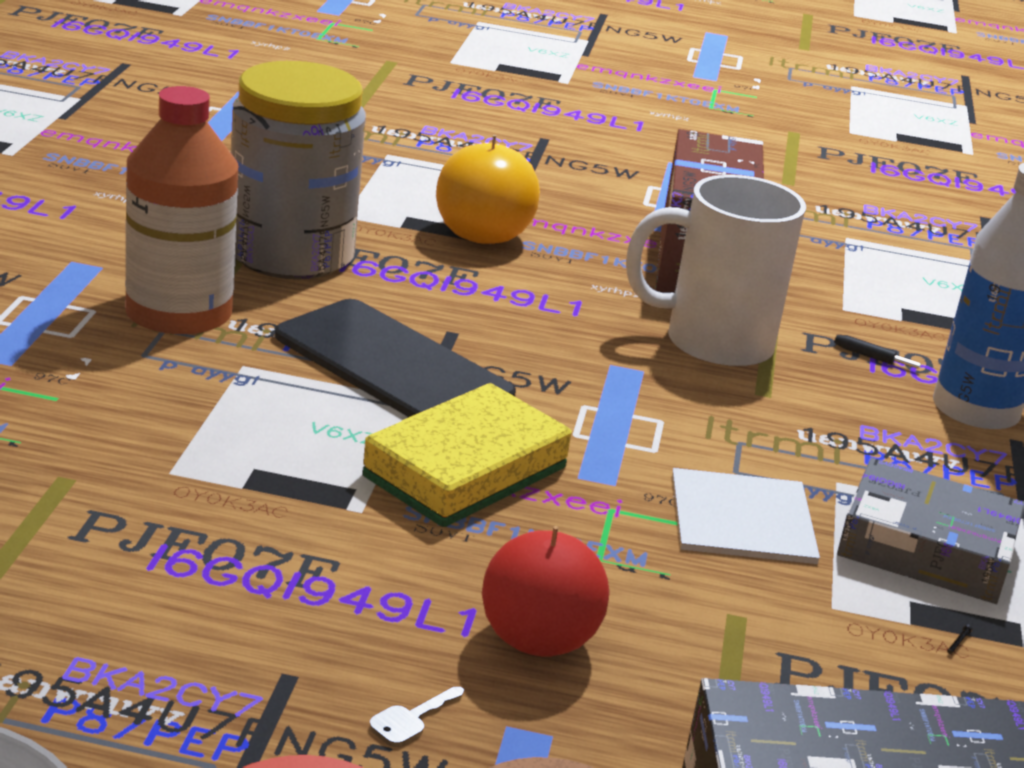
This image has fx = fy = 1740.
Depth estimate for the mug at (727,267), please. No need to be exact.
1103 mm
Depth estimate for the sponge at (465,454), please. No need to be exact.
953 mm
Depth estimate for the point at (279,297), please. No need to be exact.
1145 mm
